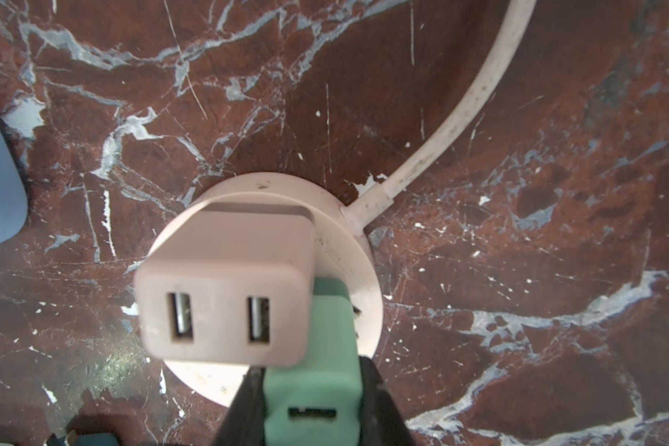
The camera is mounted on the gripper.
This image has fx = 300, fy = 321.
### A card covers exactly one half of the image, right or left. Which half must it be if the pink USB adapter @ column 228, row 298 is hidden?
Left.

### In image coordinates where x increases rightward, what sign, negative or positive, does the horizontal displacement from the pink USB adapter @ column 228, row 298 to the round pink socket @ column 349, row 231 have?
Positive.

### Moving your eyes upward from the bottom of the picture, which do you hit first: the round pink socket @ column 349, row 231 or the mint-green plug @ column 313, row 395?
The mint-green plug.

